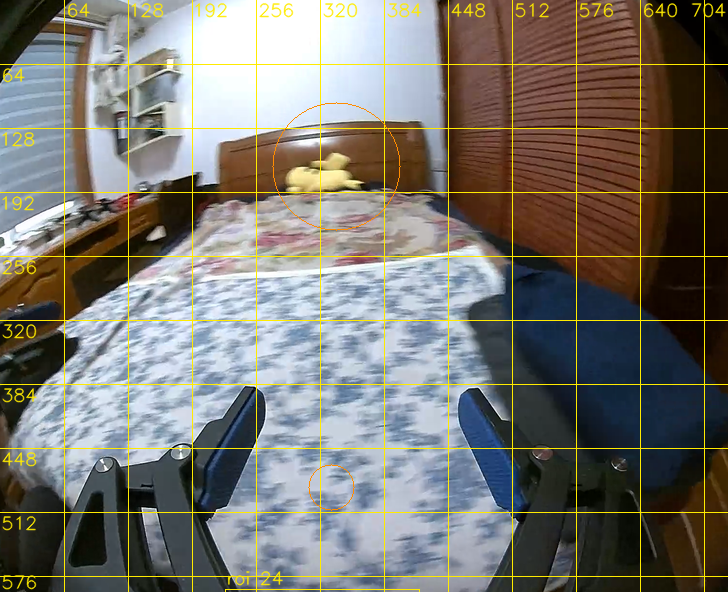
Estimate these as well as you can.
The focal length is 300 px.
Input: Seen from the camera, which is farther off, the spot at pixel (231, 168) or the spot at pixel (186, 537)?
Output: the spot at pixel (231, 168)
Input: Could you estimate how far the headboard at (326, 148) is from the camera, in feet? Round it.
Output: approx. 6 ft
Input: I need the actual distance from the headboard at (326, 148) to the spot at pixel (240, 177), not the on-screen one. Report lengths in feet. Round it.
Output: approx. 2 ft
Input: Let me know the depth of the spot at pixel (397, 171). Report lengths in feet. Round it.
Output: approx. 7 ft
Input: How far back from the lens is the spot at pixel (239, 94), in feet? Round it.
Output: approx. 6 ft
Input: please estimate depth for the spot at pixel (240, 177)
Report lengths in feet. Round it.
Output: approx. 6 ft
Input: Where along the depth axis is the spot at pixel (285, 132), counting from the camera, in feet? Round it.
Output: approx. 6 ft
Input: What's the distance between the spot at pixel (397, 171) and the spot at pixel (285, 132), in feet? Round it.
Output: approx. 3 ft
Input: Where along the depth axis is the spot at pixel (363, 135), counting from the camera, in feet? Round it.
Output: approx. 6 ft
